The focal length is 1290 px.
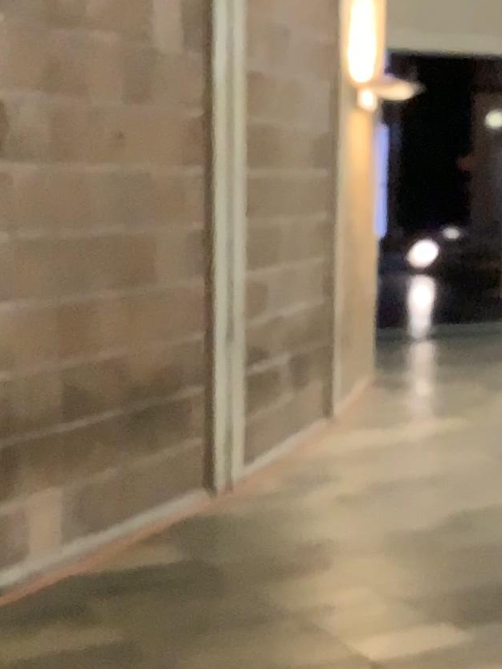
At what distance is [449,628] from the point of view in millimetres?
4389

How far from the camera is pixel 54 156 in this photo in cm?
492

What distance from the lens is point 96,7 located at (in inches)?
199

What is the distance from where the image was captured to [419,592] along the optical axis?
476cm
